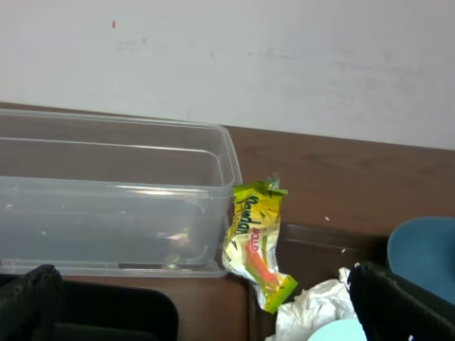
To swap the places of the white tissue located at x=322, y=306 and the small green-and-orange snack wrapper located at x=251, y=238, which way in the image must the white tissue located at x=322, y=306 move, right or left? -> left
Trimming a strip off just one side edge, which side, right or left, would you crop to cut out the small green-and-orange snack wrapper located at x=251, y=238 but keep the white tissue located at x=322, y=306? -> left
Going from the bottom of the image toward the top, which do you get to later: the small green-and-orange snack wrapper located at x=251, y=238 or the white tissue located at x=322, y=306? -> the small green-and-orange snack wrapper
